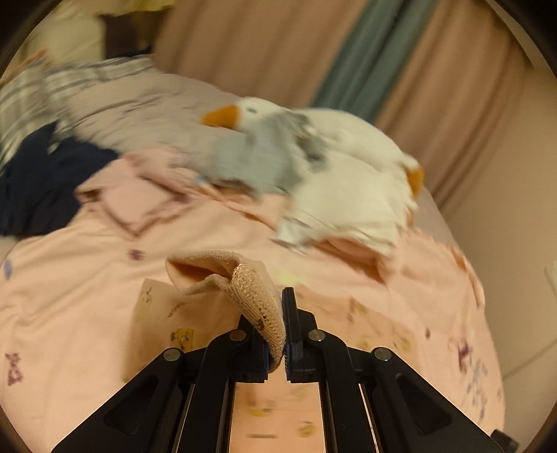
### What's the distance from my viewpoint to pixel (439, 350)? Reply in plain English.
351 millimetres.

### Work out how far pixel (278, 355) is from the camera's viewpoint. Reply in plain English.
It's about 77 millimetres away.

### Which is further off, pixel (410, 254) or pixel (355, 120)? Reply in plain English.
Pixel (355, 120) is further.

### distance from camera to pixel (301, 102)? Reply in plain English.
About 952 millimetres from the camera.

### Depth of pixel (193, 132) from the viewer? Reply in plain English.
I'd estimate 469 millimetres.

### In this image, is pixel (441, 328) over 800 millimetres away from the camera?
No.

